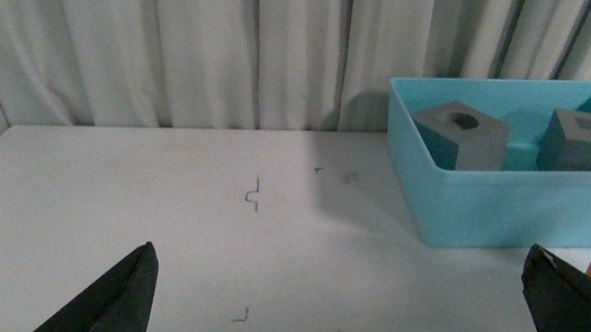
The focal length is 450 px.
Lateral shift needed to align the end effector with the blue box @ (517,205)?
0.215 m right
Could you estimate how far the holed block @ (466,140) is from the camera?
0.501 m
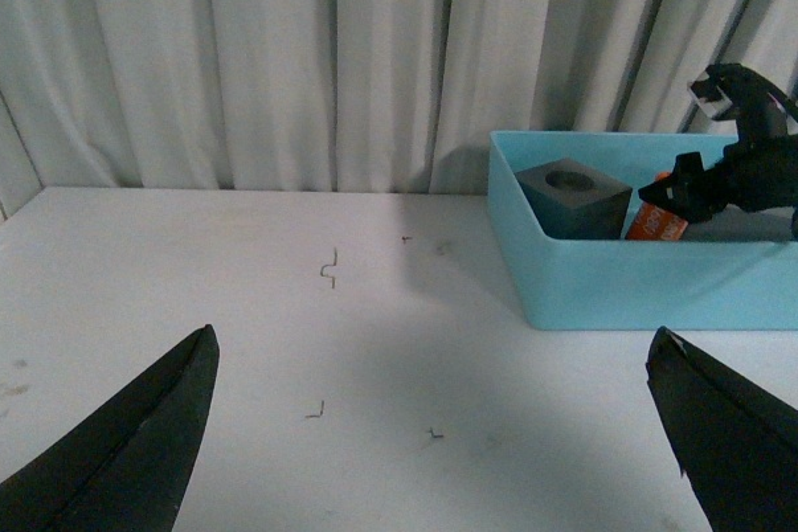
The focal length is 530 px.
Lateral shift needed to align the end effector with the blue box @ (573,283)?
0.159 m right
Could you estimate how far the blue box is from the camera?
0.443 m
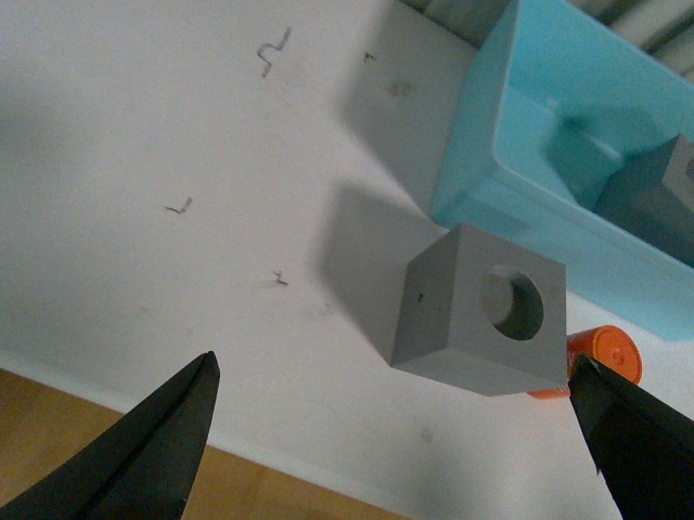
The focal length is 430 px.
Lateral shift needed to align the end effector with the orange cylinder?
0.169 m right
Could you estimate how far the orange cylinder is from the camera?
0.295 m
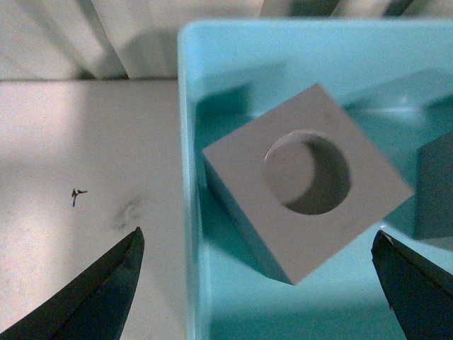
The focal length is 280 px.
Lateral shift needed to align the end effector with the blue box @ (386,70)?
0.117 m right
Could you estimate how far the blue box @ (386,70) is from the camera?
0.221 m
